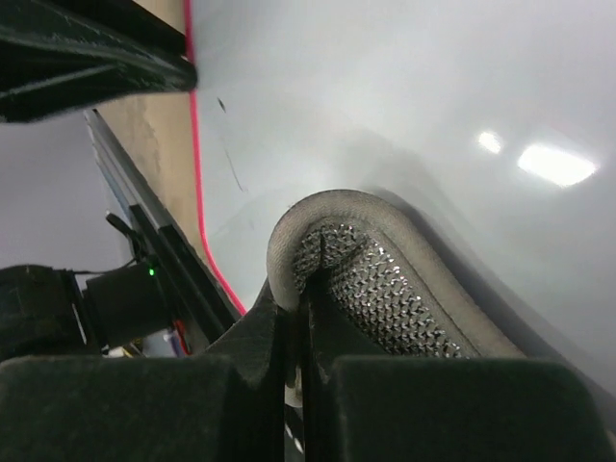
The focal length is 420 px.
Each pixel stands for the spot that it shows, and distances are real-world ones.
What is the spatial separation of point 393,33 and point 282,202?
76mm

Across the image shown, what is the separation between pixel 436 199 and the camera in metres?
0.090

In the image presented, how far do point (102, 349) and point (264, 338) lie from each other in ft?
0.972

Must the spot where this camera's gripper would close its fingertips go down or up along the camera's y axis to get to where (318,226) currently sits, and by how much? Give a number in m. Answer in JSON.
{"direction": "up", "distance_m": 0.029}

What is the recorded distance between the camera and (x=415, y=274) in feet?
0.327

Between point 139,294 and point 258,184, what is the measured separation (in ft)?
0.754

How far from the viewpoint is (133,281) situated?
0.348 meters

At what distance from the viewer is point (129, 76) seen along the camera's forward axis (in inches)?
7.07

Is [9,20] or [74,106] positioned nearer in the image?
[9,20]

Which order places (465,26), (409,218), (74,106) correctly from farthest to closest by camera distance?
(74,106) > (409,218) > (465,26)

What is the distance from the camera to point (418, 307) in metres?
0.100

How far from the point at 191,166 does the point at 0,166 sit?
425mm

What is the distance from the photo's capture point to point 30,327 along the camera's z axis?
11.23 inches

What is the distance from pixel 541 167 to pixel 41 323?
0.327m

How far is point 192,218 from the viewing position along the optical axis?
259 millimetres

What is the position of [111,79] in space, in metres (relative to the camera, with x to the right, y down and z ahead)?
(-0.085, -0.066, 0.179)

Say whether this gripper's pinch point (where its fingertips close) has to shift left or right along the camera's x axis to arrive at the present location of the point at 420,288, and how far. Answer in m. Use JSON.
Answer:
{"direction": "right", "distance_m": 0.031}

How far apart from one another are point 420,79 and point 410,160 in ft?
0.055

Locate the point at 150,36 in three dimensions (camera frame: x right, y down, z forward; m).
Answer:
(-0.068, -0.084, 0.178)

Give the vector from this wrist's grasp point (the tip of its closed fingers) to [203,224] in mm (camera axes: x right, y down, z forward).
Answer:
(-57, -32, 96)

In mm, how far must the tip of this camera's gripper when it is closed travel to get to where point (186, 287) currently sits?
181

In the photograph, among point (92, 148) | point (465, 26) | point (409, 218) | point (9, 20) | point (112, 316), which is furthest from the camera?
point (92, 148)

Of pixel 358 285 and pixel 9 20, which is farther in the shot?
pixel 9 20

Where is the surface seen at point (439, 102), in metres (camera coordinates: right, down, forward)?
(0.025, -0.025, 0.081)

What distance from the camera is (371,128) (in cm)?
10.0

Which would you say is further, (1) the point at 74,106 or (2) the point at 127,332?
(2) the point at 127,332

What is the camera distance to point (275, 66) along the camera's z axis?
0.125m
